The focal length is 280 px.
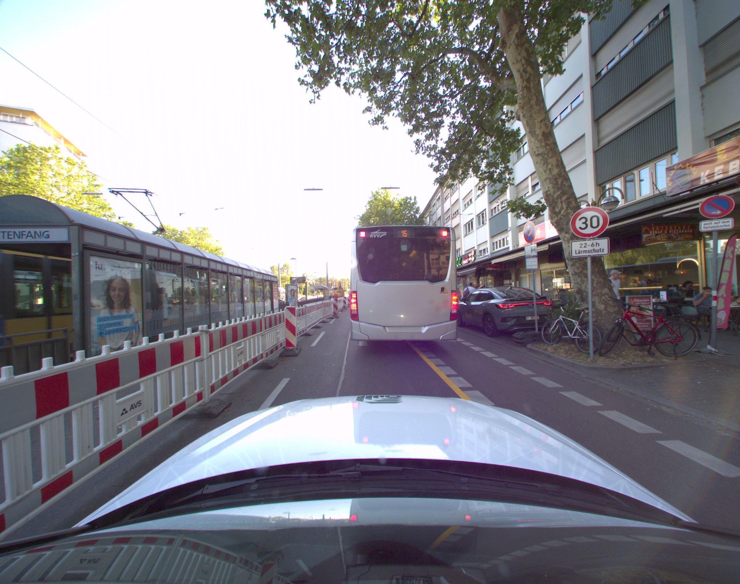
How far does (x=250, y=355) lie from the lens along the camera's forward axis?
202 inches

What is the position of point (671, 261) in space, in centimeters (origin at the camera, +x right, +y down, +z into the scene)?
(1628, -155, 1520)

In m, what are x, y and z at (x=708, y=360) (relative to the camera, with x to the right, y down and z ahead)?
(5.94, 1.23, 4.93)

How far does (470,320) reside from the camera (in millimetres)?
10427

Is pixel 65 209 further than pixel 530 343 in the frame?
No

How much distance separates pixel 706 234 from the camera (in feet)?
27.5

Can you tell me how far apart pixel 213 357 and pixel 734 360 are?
856 cm

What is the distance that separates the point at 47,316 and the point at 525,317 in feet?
38.7

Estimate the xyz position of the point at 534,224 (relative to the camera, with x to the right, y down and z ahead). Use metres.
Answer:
(4.10, -1.68, 7.13)

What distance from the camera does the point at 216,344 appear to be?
12.8 ft

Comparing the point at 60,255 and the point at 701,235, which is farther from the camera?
the point at 701,235

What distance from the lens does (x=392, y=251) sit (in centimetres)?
640

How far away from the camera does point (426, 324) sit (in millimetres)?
6350

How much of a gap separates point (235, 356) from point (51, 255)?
4.77m

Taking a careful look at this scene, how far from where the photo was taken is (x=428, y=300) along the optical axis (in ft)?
20.9

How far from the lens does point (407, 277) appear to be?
20.9 ft

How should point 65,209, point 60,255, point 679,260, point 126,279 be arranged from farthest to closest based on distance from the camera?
1. point 679,260
2. point 60,255
3. point 126,279
4. point 65,209

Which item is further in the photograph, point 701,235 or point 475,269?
point 475,269

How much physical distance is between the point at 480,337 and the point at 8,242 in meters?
10.7

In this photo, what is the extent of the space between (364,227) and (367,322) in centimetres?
221

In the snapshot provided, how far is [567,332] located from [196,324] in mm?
7314

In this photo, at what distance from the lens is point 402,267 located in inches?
252

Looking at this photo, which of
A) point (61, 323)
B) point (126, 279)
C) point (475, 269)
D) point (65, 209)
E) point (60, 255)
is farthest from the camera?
point (475, 269)
